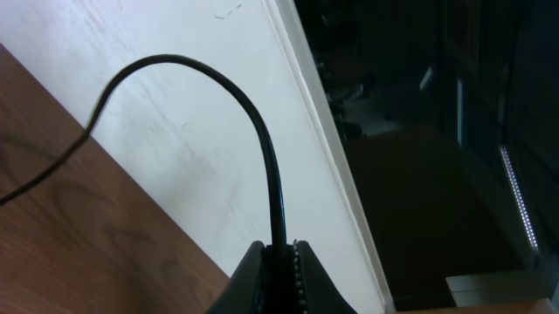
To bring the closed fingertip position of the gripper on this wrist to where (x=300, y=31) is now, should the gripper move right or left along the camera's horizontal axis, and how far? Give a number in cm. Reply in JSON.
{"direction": "right", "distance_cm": 2.6}

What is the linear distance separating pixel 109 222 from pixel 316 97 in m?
0.389

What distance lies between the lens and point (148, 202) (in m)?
0.552

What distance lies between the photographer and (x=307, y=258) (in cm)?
7.9

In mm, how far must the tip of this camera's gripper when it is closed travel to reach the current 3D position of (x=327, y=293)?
35

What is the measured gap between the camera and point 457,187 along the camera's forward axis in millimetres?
1023

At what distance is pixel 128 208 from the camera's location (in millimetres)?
504

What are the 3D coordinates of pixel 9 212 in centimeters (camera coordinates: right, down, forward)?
(-32.9, 6.6, 33.9)

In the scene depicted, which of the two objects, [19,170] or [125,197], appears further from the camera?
[125,197]

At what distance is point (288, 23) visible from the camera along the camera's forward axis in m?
0.355

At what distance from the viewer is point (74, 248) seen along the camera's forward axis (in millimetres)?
400

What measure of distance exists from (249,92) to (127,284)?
14.69 inches

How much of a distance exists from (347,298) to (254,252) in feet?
2.695

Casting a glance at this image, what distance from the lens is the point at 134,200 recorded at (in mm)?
522

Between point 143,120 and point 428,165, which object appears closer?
point 143,120

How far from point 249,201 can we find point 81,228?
270 millimetres

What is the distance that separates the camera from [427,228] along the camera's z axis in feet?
3.000

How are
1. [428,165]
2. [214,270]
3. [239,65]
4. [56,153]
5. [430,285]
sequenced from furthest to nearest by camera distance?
[428,165]
[430,285]
[214,270]
[56,153]
[239,65]

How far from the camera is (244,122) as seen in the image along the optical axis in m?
0.435

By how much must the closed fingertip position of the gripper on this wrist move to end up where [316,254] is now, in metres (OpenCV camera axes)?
(0.081, 0.190, 0.560)

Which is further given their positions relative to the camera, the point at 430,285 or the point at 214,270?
the point at 430,285

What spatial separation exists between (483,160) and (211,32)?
3.661 feet

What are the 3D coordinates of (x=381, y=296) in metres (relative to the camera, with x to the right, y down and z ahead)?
(0.280, 0.394, 0.794)

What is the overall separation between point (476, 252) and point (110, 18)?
3.468 ft

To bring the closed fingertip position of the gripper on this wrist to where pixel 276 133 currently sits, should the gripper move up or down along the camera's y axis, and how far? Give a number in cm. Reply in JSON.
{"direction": "up", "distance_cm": 7.2}

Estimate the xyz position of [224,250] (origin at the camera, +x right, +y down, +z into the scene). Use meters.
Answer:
(-0.137, 0.221, 0.670)

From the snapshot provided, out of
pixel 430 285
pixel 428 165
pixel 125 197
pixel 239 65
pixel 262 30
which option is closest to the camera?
pixel 262 30
